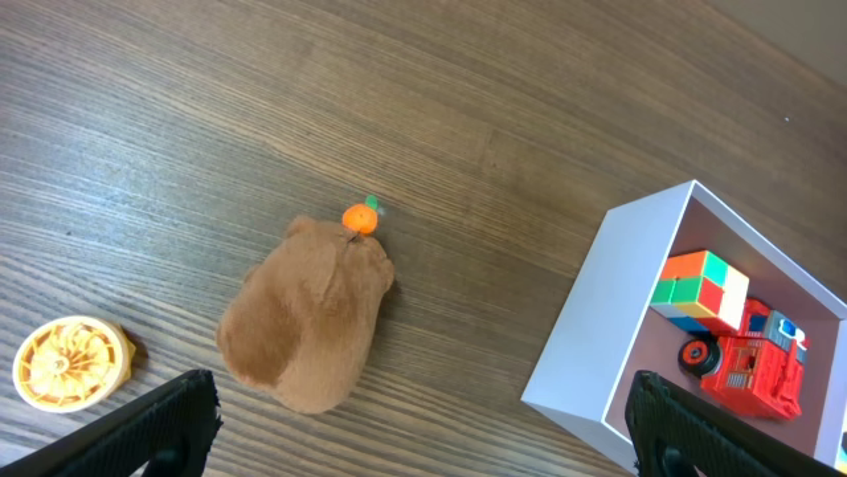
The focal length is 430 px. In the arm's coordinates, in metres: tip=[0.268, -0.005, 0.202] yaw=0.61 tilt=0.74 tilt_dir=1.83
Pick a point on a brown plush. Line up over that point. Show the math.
Brown plush: pixel (295, 330)
Where the gripper would land: (341, 359)
Offset right in the picture ≈ -0.024 m
Offset up in the picture ≈ 0.014 m
Picture right, in the arm's axes = (cos(yaw), sin(yaw)) = (cos(0.61), sin(0.61)) = (0.820, 0.573)
Picture up, in the arm's axes = (-sin(yaw), cos(yaw)) = (-0.573, 0.820)
Move = offset right × picture right + offset up × picture up = -0.024 × (0.820, 0.573) + 0.014 × (-0.573, 0.820) = (-0.028, -0.002) m
New position = tip + move = (0.268, -0.005) + (-0.028, -0.002) = (0.240, -0.007) m
Length of the move = √((-0.028)² + (-0.002)²) = 0.028 m
Lined up before moving (within 0.02 m)? 0.028 ≥ 0.02, so no
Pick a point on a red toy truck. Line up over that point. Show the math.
Red toy truck: pixel (745, 363)
Where the gripper would land: (341, 359)
Offset right in the picture ≈ 0.318 m
Offset up in the picture ≈ -0.005 m
Picture right, in the arm's axes = (cos(yaw), sin(yaw)) = (cos(0.61), sin(0.61)) = (0.820, 0.573)
Picture up, in the arm's axes = (-sin(yaw), cos(yaw)) = (-0.573, 0.820)
Move = offset right × picture right + offset up × picture up = 0.318 × (0.820, 0.573) + (-0.005) × (-0.573, 0.820) = (0.264, 0.178) m
New position = tip + move = (0.268, -0.005) + (0.264, 0.178) = (0.532, 0.173) m
Length of the move = √(0.264² + 0.178²) = 0.318 m
Lined up before moving (within 0.02 m)? 0.318 ≥ 0.02, so no
